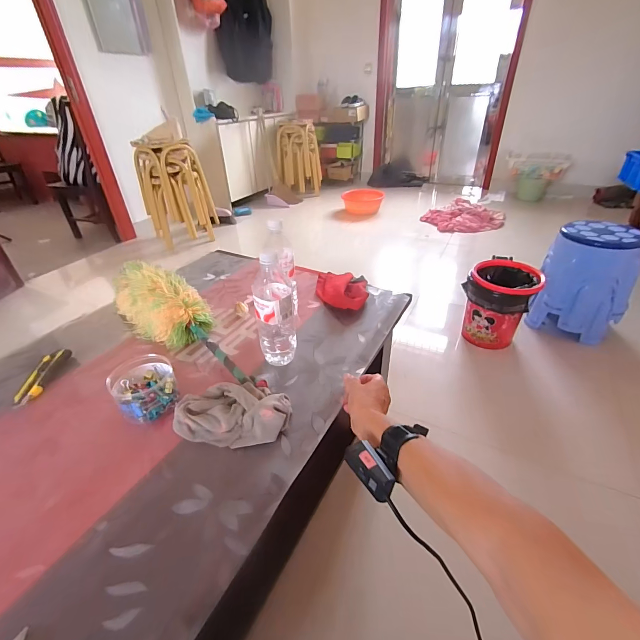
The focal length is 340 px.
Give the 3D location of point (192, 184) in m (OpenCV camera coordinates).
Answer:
(-0.933, -0.997, 2.465)

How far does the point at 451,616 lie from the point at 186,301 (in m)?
0.833

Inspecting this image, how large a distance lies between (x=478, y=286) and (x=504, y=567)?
1266 millimetres

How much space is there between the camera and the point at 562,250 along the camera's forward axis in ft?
4.705

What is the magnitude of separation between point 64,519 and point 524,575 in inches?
20.07

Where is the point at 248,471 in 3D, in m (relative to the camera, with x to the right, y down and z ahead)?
(-0.101, 0.215, 0.475)

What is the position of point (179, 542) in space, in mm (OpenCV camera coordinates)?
(-171, 269, 407)

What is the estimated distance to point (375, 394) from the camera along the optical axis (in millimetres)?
527

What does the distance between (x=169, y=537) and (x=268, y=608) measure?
19.54 inches

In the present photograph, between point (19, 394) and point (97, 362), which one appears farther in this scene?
point (97, 362)

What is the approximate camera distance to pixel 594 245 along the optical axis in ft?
4.392

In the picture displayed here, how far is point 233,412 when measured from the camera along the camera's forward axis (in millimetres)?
532

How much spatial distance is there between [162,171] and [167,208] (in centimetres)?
26.2

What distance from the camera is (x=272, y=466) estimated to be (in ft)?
1.580

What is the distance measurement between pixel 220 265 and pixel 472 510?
3.287ft

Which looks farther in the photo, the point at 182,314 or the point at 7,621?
the point at 182,314

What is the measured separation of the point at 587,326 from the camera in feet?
4.704

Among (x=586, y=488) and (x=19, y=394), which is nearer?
(x=19, y=394)

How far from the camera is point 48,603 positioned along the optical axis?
1.177 feet

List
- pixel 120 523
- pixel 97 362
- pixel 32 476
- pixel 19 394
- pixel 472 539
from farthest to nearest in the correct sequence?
pixel 97 362, pixel 19 394, pixel 32 476, pixel 120 523, pixel 472 539

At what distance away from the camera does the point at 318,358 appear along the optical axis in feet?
2.252

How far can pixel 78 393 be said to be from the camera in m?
0.633

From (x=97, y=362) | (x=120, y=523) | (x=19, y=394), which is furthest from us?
(x=97, y=362)
